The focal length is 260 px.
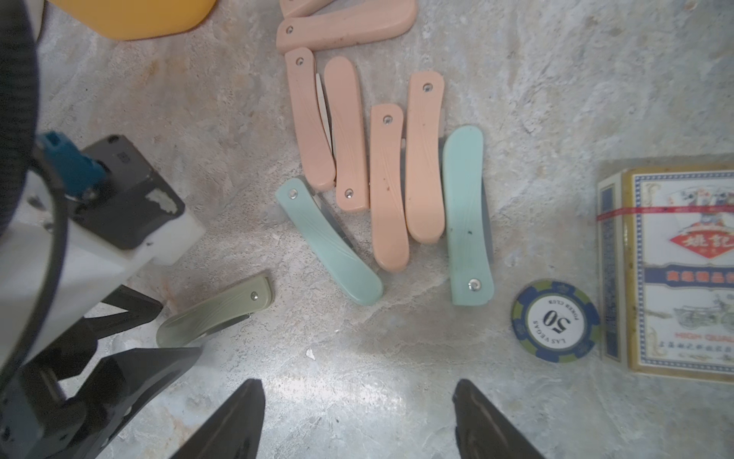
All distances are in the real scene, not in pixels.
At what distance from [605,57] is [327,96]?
16.3cm

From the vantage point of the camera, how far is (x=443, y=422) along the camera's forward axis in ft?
0.486

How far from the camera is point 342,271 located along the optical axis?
0.531 ft

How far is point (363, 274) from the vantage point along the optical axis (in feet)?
0.522

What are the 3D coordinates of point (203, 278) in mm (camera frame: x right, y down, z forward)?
(-119, 27, 200)

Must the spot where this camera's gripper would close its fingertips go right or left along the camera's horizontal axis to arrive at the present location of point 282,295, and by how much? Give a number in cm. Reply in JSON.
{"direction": "left", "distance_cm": 5.3}

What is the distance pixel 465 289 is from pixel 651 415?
102 millimetres

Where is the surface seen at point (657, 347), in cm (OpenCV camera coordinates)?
(13.4, 4.4, 11.4)

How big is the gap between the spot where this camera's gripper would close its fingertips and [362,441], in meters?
0.090

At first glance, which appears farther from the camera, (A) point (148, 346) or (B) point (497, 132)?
(A) point (148, 346)

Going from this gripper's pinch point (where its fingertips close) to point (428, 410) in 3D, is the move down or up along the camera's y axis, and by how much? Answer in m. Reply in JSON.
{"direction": "down", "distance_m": 0.042}

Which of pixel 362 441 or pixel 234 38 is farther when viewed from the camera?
pixel 234 38

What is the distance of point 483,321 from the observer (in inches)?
5.82

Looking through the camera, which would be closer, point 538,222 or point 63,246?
point 63,246

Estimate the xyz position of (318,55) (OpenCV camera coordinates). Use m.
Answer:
(-0.028, -0.129, 0.192)

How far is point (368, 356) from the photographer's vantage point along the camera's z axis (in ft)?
0.534

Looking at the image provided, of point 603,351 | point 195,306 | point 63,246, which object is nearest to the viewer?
point 63,246

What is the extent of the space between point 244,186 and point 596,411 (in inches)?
9.88

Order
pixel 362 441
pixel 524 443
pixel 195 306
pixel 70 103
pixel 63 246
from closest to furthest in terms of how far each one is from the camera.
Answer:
pixel 524 443, pixel 63 246, pixel 362 441, pixel 195 306, pixel 70 103

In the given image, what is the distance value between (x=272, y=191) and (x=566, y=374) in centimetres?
20.9

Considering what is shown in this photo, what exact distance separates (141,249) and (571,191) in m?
0.227

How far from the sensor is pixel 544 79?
15.1cm

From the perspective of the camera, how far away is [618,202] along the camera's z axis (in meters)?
0.123

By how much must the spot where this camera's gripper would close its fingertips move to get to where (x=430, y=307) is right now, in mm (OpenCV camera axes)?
(44, -13, 61)

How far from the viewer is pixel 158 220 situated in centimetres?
12.7

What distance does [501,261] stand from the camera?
14.8 centimetres
